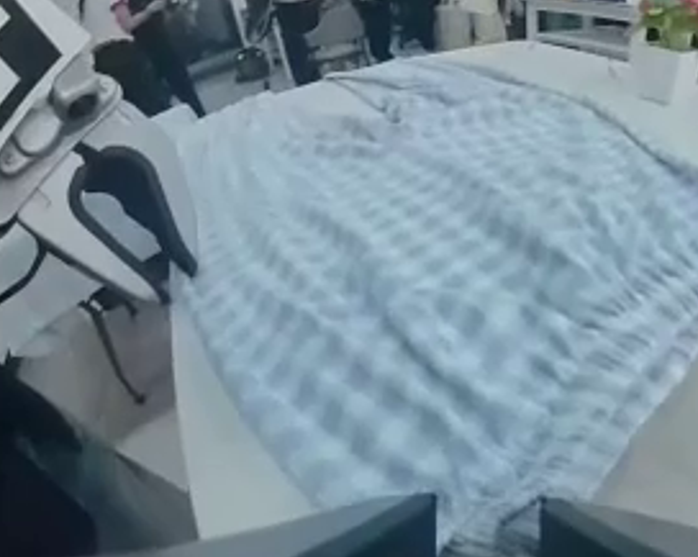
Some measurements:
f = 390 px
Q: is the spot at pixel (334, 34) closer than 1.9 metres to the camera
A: No
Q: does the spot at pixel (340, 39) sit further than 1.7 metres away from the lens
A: Yes
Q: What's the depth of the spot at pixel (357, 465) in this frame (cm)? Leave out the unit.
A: 14.3
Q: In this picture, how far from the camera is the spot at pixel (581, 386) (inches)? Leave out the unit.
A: 5.2
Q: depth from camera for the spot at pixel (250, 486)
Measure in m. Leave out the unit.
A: 0.151
